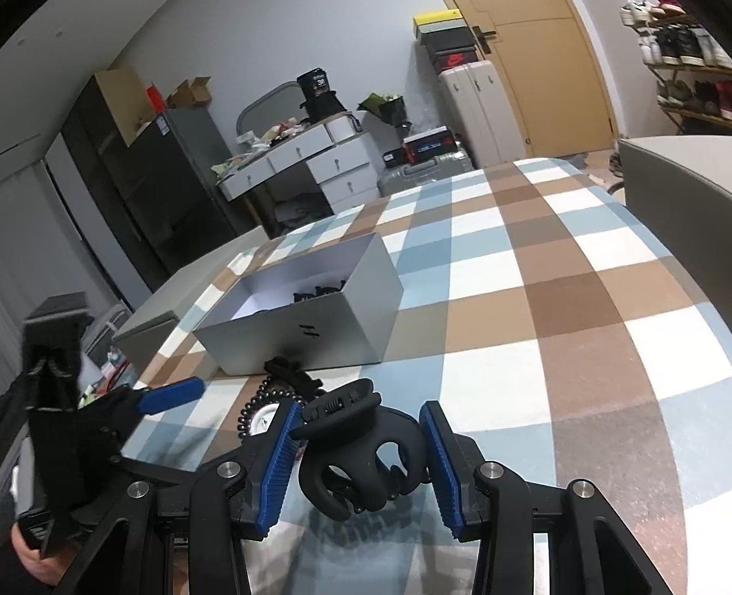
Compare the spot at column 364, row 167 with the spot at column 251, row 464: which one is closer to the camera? The spot at column 251, row 464
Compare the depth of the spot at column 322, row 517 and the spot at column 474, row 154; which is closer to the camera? The spot at column 322, row 517
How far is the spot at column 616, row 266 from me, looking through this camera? About 19.7 cm
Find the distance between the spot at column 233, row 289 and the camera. About 34.2 cm
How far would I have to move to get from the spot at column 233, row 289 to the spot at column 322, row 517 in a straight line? About 27.0 cm
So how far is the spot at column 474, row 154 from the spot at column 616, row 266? About 154.0 cm
